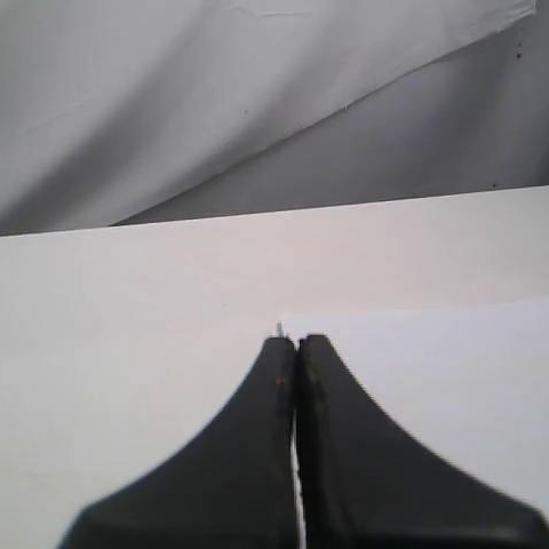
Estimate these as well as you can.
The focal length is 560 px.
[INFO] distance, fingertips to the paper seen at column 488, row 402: 33.5 centimeters
